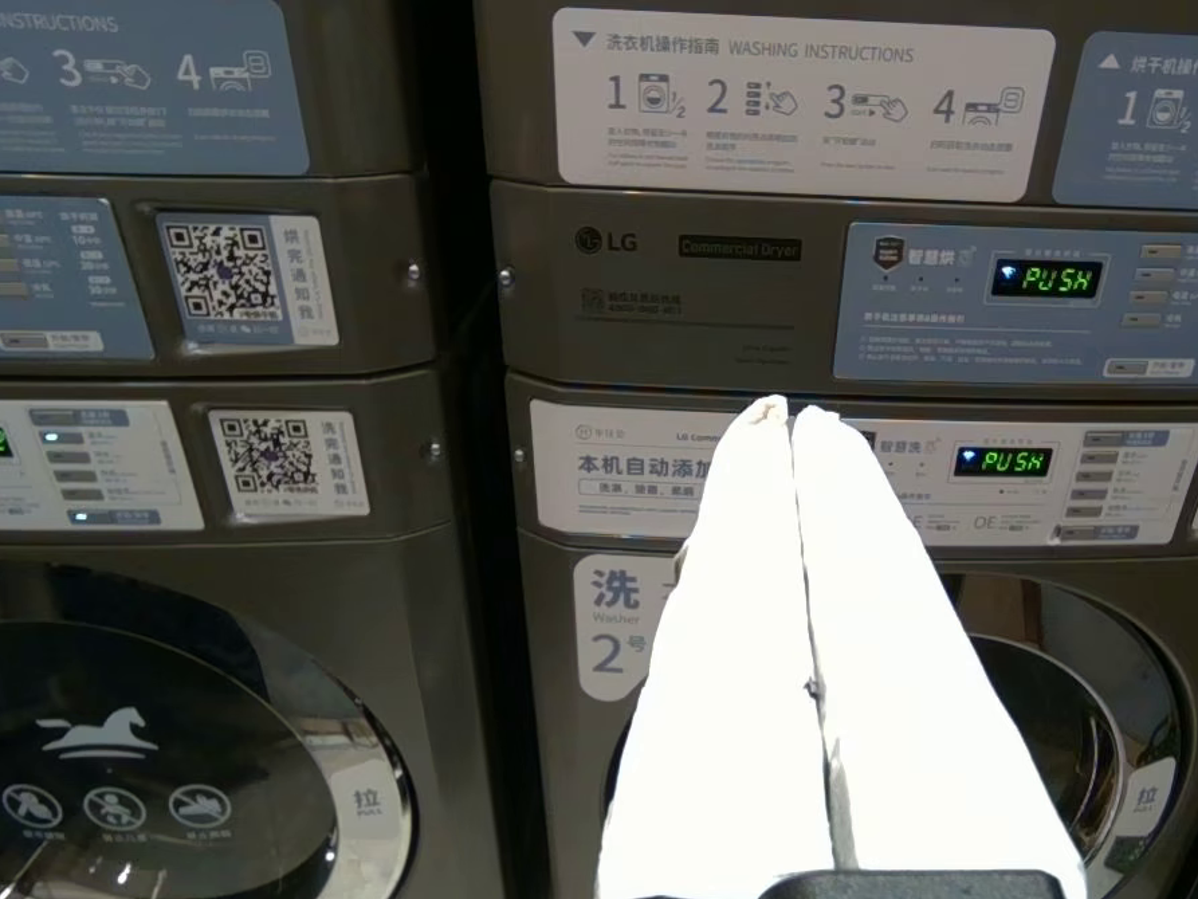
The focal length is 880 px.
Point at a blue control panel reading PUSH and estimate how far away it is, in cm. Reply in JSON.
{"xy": [979, 306], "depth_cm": 57.1}
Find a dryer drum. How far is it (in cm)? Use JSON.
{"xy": [109, 746], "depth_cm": 77.0}
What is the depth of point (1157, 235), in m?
0.554
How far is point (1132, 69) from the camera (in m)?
0.504
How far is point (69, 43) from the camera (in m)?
0.485
